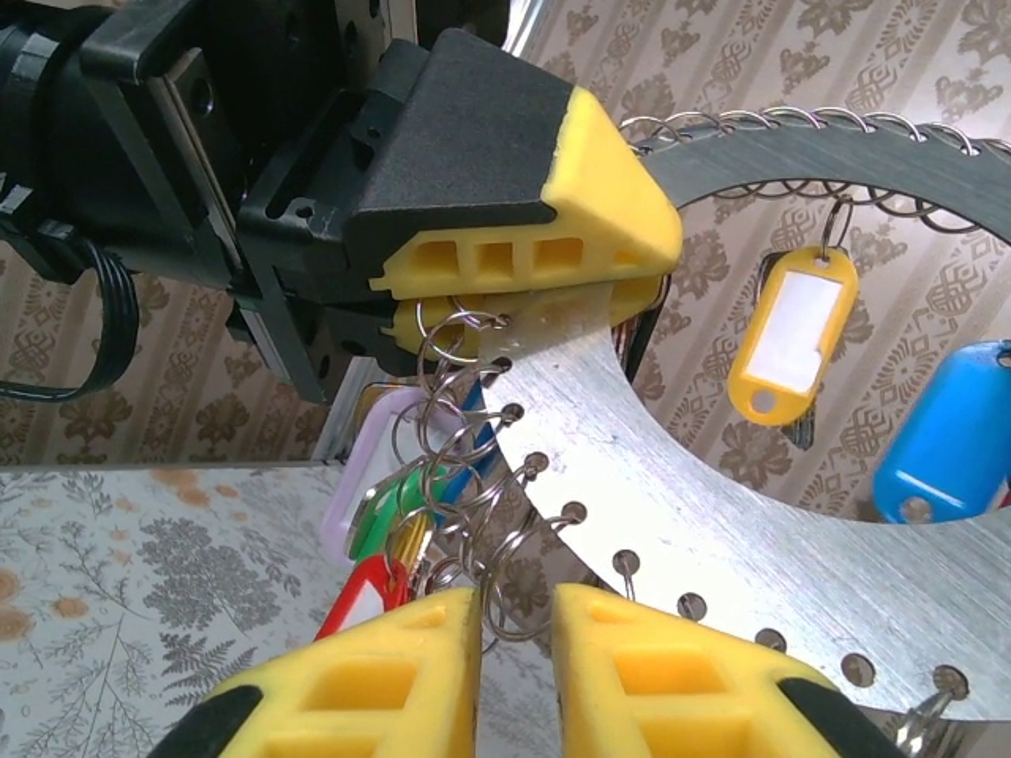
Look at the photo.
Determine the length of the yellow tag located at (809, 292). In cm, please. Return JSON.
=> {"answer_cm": 5}
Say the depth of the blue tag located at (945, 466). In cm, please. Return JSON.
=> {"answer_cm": 14}
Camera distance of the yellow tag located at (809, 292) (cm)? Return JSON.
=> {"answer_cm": 15}
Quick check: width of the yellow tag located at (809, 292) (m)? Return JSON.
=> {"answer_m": 0.02}
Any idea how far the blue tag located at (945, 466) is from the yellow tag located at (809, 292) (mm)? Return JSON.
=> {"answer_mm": 50}
